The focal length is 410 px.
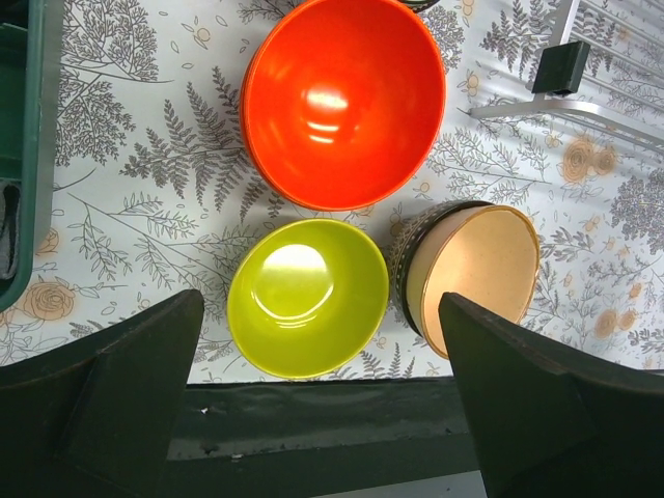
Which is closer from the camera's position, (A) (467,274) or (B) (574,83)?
(B) (574,83)

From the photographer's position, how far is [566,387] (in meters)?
0.07

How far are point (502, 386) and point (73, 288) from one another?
26.1cm

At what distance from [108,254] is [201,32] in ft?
0.50

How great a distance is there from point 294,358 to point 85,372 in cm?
21.9

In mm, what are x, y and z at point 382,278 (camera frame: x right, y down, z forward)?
(41, 18, 285)

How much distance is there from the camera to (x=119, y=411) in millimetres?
92

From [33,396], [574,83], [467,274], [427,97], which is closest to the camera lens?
[33,396]

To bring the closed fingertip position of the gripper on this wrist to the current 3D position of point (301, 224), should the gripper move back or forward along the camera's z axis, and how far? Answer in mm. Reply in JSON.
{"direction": "forward", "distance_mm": 109}

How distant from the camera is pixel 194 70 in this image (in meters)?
0.25

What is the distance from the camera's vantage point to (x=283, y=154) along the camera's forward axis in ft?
0.74

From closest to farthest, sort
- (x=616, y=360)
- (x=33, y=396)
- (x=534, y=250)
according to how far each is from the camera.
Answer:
(x=33, y=396) < (x=534, y=250) < (x=616, y=360)

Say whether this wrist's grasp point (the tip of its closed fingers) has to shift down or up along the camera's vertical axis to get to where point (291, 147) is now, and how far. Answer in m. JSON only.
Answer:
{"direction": "up", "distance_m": 0.077}

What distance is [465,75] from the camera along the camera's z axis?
0.33 meters

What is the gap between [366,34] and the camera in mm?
217

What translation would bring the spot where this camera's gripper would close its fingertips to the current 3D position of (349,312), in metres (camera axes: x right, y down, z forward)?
(0.020, 0.027, 0.159)

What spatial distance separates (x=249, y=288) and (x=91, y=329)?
10.8 centimetres

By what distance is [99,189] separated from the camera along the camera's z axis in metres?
0.25

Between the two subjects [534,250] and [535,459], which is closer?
[535,459]

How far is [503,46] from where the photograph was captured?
13.02 inches

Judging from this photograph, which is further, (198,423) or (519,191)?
(519,191)

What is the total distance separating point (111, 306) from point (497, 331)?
0.25m

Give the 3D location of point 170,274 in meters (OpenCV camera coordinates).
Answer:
(-0.106, 0.015, 0.280)

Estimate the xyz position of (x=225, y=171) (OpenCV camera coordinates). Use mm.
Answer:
(-67, -55, 276)

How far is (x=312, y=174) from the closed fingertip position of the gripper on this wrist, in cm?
10.8

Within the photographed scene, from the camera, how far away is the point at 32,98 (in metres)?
0.16

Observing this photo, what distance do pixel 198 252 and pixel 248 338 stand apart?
0.228ft
